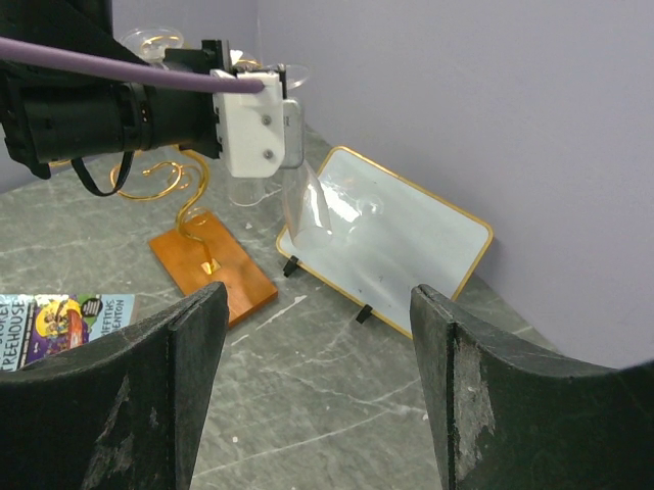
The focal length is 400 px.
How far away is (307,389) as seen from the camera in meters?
0.578

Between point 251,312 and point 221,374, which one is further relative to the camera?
point 251,312

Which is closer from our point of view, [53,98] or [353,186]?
[53,98]

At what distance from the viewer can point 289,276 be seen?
0.687 metres

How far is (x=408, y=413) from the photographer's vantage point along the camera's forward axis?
57.1 centimetres

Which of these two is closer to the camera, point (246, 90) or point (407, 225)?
point (246, 90)

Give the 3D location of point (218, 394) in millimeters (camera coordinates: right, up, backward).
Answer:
(-164, -215, -563)

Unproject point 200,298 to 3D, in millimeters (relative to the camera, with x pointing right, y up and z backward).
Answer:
(-41, -17, -122)

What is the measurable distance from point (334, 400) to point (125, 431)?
537 mm

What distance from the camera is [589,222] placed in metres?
0.516

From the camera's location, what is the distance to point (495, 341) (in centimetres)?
9.0

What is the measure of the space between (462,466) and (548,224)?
0.546m

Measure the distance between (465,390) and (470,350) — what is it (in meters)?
0.011

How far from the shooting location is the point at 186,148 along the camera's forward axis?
1.033ft

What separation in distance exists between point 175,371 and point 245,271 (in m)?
0.578

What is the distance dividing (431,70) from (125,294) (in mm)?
590

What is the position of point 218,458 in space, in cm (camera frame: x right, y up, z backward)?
(-15.1, -28.1, -51.5)

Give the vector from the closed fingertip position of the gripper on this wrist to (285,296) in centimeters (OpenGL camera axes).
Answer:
(-7.8, -7.3, -51.4)

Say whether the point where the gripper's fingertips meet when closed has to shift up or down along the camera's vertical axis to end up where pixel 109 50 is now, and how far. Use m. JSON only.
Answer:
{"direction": "up", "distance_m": 0.119}

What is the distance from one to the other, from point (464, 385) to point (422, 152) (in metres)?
0.636

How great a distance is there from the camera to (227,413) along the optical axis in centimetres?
54.8

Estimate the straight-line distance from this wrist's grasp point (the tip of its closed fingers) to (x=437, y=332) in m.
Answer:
0.048

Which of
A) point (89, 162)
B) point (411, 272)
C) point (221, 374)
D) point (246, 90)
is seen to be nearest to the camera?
point (246, 90)

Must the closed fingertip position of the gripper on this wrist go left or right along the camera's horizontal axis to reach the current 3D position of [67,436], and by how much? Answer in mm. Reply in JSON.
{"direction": "left", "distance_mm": 36}

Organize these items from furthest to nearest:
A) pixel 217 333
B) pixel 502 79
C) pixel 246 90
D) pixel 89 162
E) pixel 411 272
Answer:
pixel 89 162
pixel 411 272
pixel 502 79
pixel 246 90
pixel 217 333

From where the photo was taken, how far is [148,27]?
74.0cm

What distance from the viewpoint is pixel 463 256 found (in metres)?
0.613
